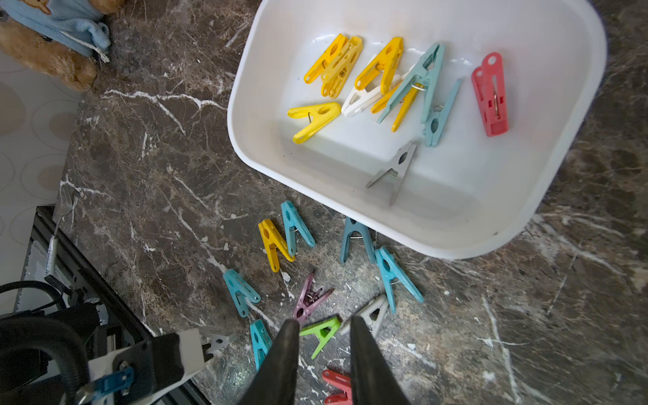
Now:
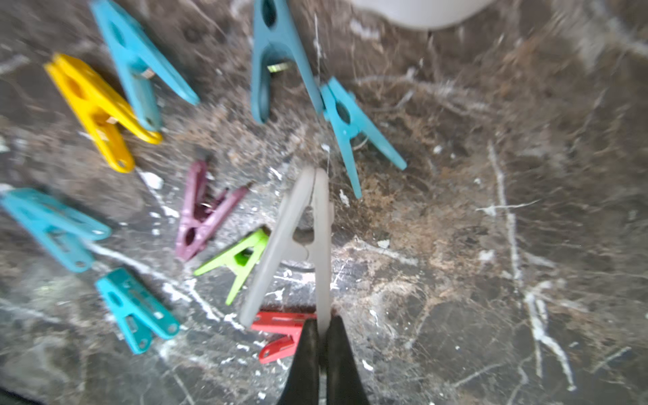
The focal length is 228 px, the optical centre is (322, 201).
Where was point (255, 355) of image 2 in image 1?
[321, 401]
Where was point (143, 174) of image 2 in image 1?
[282, 273]
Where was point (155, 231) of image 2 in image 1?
[281, 303]
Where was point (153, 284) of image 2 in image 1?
[273, 333]
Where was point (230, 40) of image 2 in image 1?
[334, 218]
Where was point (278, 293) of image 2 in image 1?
[341, 360]
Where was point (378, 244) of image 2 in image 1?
[407, 345]
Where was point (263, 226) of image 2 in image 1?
[337, 315]
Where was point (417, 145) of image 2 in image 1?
[433, 287]
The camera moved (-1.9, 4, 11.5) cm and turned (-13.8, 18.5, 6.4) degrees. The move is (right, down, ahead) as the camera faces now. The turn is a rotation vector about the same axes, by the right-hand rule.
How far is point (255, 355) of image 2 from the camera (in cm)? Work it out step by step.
Match in image 1: (321, 401)
Lens distortion: small, but non-square pixels can throw off triangulation
Depth by eye ≈ 16.1 cm
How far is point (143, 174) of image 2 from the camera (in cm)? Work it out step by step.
Match in image 1: (282, 273)
Lens distortion: small
With the camera's turn undone = (282, 273) rotated by (13.8, -18.5, -6.4) degrees = (209, 229)
Shift in x = 209 - 143 = 66 px
Pixels from centre = 209 - 322 = -113 px
Depth = (focal length · move right - pixels from centre · move ahead) / shift = (228 · (-1.9) - (-113) · 11.5) / 66 = (-433.2 - (-1299.5)) / 66 = 866.3 / 66 = 13.1 cm
